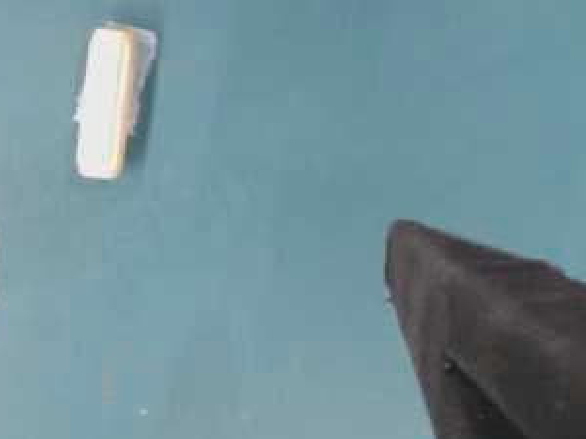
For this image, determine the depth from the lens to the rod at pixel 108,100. 0.202 meters
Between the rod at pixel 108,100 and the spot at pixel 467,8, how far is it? 0.061 meters
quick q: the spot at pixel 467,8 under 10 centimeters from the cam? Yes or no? no
